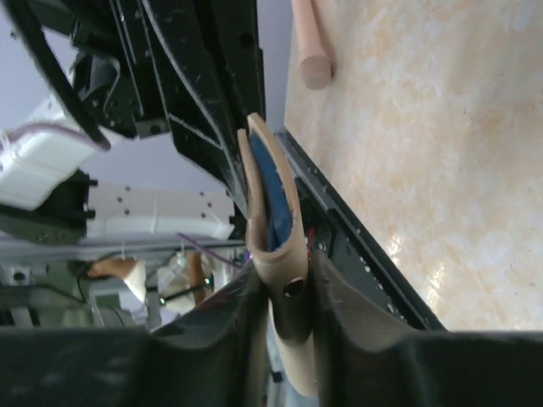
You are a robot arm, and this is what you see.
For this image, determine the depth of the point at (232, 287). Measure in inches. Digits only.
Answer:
4.1
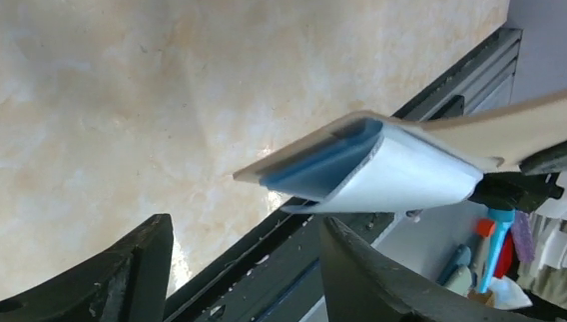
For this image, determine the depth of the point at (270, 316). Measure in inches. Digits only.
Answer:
16.6
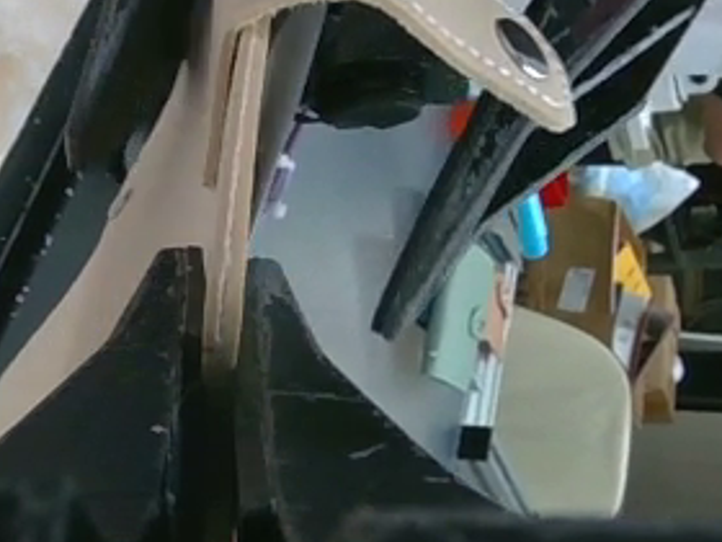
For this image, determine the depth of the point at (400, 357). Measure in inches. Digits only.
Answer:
32.1
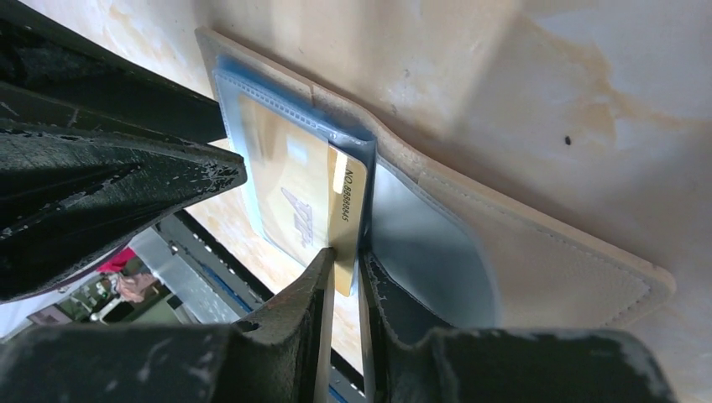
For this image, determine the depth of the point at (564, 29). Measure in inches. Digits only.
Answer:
2.5
